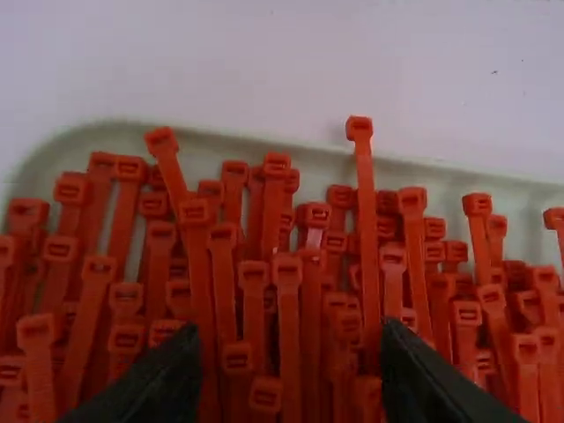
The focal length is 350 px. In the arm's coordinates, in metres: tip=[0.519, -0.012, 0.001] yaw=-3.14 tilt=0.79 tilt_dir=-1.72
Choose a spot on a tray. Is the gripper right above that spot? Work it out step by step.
Tray: pixel (522, 198)
Spot straight below the gripper: (287, 339)
Gap right in the picture ≈ 0.101 m
Gap up in the picture ≈ 0.054 m
Picture right, in the arm's axes = (cos(yaw), sin(yaw)) = (cos(-3.14), sin(-3.14)) = (-1.000, -0.002)
Picture up, in the arm's axes = (-sin(yaw), cos(yaw)) = (0.002, -1.000)
Move = gap right · picture right + gap up · picture up = 0.101 · (-1.000, -0.002) + 0.054 · (0.002, -1.000) = (-0.101, -0.054) m
Target = tip + move = (0.519, -0.012) + (-0.101, -0.054) = (0.418, -0.066) m
Distance to move = √((-0.101)² + (-0.054)²) = 0.115 m
Lined up (within 0.02 m)? 0.115 ≥ 0.02, so no
